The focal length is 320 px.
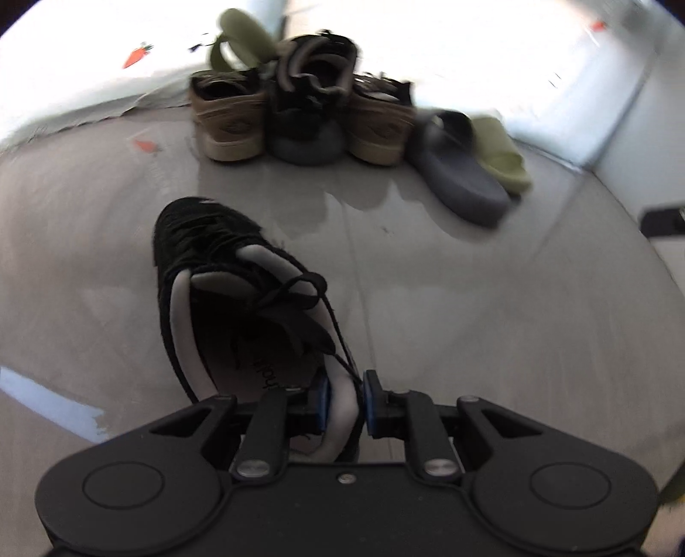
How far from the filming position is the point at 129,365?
18.8 cm

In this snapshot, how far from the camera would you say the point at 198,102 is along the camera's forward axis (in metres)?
0.286

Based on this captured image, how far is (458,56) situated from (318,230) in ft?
1.558

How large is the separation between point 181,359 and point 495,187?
0.391 metres

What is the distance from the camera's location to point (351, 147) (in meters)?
0.373

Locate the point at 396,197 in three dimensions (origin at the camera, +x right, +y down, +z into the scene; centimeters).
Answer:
(5.5, -11.6, 35.4)

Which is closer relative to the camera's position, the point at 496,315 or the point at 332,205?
the point at 496,315

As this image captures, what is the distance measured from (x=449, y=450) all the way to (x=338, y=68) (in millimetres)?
382

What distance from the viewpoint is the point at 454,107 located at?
0.528 metres

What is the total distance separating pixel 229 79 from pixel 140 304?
0.299 metres

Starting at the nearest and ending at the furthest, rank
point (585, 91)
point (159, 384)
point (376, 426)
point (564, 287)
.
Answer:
point (376, 426) < point (159, 384) < point (564, 287) < point (585, 91)

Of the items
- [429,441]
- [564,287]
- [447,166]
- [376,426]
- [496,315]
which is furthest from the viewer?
[447,166]

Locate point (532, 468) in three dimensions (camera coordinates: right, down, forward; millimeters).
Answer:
(40, 37, 54)

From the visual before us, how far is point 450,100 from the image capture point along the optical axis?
517 millimetres

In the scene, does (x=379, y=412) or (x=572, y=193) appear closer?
(x=379, y=412)

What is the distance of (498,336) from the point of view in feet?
0.848

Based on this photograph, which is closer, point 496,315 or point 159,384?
point 159,384

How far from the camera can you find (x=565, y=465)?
5.2cm

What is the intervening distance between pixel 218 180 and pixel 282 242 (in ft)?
0.433

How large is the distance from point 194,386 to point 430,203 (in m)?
0.326

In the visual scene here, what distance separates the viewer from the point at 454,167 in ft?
1.200

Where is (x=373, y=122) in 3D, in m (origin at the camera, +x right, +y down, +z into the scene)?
(0.030, -0.209, 0.339)

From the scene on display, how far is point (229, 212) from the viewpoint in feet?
0.666
